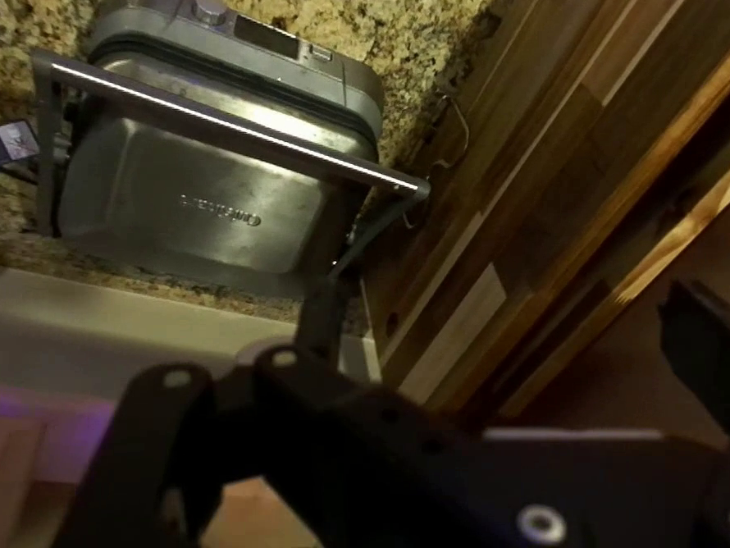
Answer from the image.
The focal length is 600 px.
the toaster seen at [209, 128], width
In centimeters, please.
32.7
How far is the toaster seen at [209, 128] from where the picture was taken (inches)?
19.4
